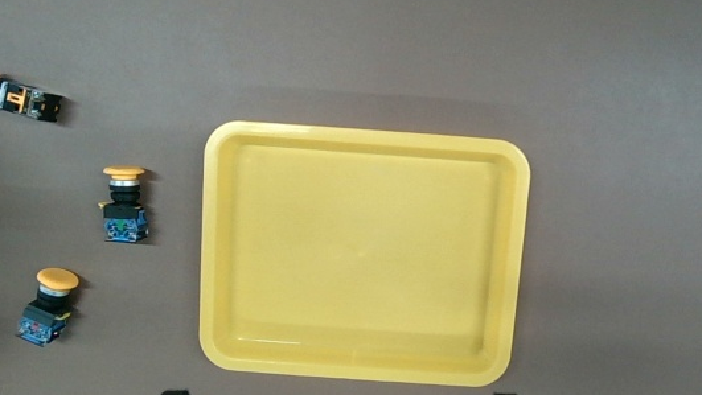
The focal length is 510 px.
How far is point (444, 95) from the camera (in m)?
0.540
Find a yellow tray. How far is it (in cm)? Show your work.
Pixel: (366, 252)
Edges: (200, 243), (520, 266)
Span in the image = sqrt((520 - 200)^2 + (266 - 243)^2) = 321 px
Actual span ≈ 33.5 cm
Depth = focal length * actual span / span in the image = 510 * 33.5 / 321 = 53.2 cm
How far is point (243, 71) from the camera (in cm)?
53.7
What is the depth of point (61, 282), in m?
0.539
